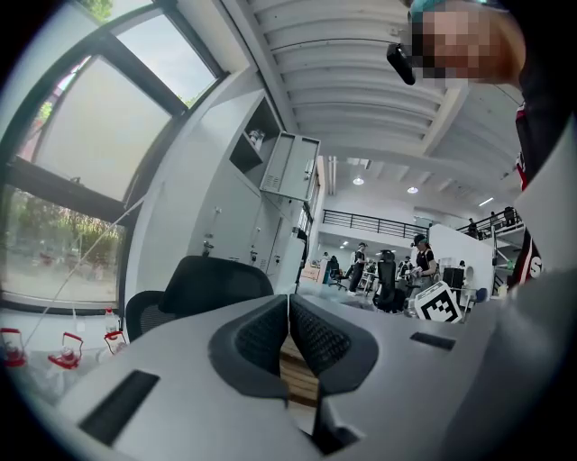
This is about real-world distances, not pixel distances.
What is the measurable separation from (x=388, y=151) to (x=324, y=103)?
3.494 ft

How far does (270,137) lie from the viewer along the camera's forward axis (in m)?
0.80

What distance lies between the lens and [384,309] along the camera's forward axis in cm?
167.2

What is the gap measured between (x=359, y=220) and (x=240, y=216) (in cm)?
673.5

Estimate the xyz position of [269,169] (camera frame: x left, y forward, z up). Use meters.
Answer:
(0.114, 0.726, 0.324)

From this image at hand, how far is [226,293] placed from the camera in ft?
1.27

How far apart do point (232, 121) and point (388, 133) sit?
6.866 ft

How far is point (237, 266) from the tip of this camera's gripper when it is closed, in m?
0.39

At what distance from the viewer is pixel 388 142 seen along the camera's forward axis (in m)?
1.50

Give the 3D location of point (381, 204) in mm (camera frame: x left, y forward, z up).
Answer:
(-4551, 5970, 1127)

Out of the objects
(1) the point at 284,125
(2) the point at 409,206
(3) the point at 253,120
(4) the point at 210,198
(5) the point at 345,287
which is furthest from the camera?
(2) the point at 409,206

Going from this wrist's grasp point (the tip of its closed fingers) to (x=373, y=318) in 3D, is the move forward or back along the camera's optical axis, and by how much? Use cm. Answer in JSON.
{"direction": "back", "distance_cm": 5.6}

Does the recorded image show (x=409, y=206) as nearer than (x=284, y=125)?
No

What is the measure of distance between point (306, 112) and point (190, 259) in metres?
2.17

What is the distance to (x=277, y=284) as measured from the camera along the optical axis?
1169 mm

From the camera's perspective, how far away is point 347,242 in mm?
6181

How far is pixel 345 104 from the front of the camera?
1302mm

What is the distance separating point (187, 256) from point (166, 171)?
596mm

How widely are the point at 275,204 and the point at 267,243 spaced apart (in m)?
0.26

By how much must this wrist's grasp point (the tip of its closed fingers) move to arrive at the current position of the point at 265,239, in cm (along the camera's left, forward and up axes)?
(15.6, 72.6, -2.3)

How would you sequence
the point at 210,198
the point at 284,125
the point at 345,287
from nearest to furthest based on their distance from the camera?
the point at 210,198 < the point at 284,125 < the point at 345,287

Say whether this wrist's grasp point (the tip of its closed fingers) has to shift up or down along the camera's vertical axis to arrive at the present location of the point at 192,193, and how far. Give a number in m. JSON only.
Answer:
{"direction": "up", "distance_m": 0.176}

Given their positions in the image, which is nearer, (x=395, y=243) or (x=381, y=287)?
(x=381, y=287)

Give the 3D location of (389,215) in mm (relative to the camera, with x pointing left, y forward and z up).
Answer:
(-4845, 5807, 585)

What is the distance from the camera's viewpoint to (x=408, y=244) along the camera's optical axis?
542.8 cm

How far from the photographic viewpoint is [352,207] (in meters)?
6.35
